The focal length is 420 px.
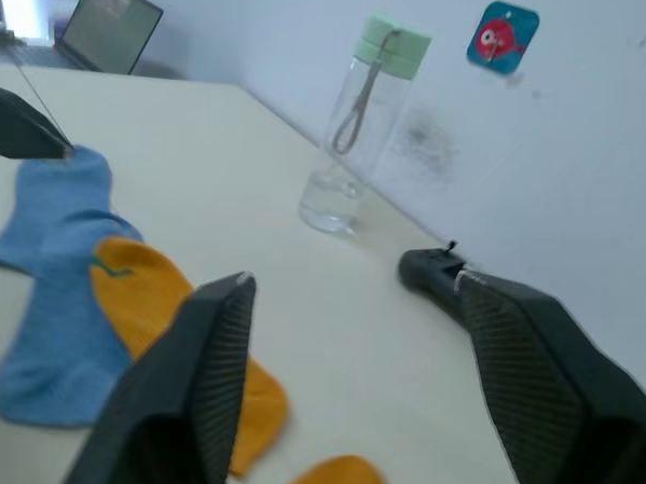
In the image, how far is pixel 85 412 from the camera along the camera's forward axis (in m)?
0.246

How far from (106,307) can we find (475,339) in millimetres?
284

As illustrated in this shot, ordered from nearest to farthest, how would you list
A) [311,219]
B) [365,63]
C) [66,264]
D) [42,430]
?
1. [42,430]
2. [66,264]
3. [365,63]
4. [311,219]

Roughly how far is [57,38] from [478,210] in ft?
3.714

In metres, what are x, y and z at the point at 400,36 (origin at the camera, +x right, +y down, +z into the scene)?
(0.075, -0.199, 0.406)

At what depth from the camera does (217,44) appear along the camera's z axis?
2.985 ft

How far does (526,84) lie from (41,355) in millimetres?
556

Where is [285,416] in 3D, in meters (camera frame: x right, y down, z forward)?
(-0.025, 0.115, 0.276)

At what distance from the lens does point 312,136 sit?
2.510 feet

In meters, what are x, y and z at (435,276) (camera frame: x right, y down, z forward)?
(0.121, 0.038, 0.455)

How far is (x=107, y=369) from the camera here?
0.272 meters

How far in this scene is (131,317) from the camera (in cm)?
30.6

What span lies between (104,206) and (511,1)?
0.522 metres

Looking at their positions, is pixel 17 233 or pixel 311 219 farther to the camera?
pixel 311 219

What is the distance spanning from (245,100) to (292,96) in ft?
0.371

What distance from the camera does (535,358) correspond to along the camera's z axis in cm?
6.8

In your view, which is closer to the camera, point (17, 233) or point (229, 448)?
point (229, 448)

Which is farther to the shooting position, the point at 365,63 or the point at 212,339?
the point at 365,63

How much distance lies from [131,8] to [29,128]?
1006mm

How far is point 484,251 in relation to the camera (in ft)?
1.862

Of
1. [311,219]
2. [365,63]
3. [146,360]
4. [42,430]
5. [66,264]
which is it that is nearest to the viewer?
[146,360]

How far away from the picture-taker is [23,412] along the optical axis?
0.239 metres

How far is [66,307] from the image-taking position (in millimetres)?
298
